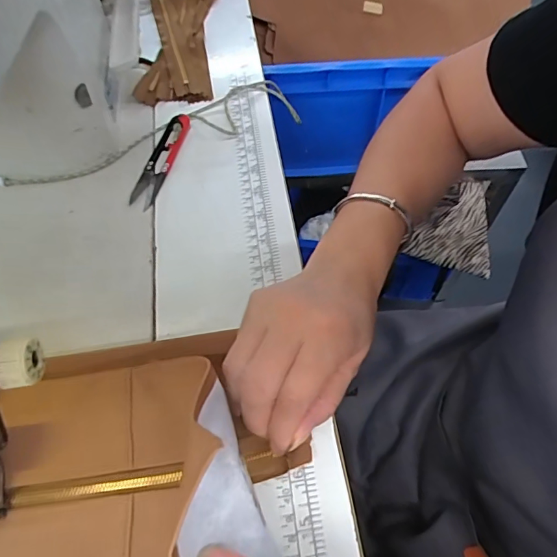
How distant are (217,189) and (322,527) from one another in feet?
0.873

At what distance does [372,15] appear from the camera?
645 mm

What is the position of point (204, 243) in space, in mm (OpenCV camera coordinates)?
(-58, -28, 363)

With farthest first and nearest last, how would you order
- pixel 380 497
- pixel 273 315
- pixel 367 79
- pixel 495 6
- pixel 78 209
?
pixel 495 6 → pixel 367 79 → pixel 380 497 → pixel 78 209 → pixel 273 315

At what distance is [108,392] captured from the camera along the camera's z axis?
0.950 feet

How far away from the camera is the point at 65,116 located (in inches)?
13.82

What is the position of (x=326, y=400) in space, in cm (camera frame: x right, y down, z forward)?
(2.8, 6.9, 26.0)

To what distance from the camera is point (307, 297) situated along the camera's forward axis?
0.265m

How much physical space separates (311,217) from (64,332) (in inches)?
26.63

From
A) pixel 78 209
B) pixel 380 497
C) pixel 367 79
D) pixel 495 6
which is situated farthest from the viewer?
pixel 495 6

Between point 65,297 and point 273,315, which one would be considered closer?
point 273,315

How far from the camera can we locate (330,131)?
0.670 meters

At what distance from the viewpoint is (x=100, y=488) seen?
267mm

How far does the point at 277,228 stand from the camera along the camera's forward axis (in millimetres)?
369

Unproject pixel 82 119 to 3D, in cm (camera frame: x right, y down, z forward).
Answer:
(-15.4, -12.5, 36.2)

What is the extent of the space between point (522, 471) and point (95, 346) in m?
0.286

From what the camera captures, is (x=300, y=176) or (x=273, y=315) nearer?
(x=273, y=315)

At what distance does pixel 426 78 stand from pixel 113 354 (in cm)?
33.9

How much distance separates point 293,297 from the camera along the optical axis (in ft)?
0.871

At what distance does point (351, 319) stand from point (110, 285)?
18.4cm

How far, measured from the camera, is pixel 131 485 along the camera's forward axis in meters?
0.268

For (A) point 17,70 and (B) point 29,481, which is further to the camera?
(A) point 17,70

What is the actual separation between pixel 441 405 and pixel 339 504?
0.203m
